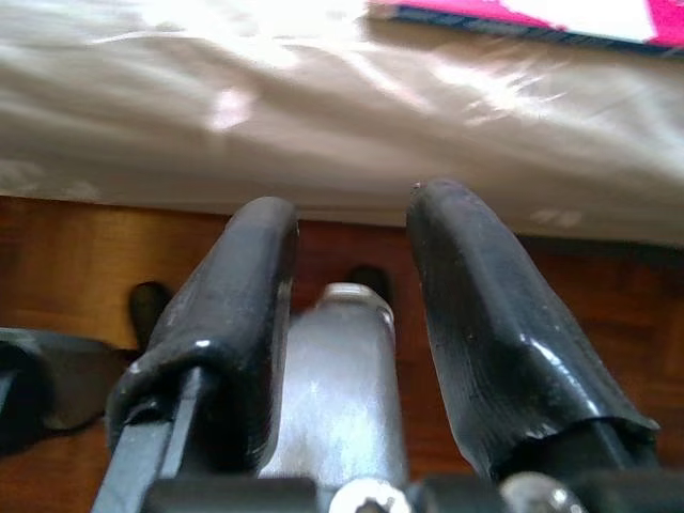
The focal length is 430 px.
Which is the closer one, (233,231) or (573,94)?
(233,231)

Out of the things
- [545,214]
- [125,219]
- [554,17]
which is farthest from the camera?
[125,219]

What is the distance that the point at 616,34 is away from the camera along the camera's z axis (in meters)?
0.273

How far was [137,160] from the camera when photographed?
0.324 meters

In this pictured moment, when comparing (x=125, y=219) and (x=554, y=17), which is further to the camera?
(x=125, y=219)

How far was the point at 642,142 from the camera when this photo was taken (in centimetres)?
29.1

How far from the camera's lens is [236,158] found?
1.026 feet

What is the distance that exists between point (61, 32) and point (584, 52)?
1.103 ft

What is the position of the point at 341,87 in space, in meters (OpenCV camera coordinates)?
(0.003, -0.109, 0.279)

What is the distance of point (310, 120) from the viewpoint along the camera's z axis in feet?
0.953

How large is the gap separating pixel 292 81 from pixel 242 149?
6.0 cm

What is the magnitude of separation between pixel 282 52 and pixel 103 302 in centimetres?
63.7

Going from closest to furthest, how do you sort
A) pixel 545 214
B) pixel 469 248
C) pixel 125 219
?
1. pixel 469 248
2. pixel 545 214
3. pixel 125 219

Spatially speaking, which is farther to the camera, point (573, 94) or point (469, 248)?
point (573, 94)

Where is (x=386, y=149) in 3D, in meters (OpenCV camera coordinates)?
(0.034, -0.072, 0.297)

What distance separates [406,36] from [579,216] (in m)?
0.198

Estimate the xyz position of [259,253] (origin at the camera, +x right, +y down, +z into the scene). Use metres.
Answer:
(-0.012, 0.000, 0.068)

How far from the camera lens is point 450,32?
274mm

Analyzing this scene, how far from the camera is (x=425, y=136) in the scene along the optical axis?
0.289m

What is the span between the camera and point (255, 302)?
6.2 cm

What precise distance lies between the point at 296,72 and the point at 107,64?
123 millimetres

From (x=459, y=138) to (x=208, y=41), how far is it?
175 millimetres

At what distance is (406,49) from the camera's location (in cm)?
27.5
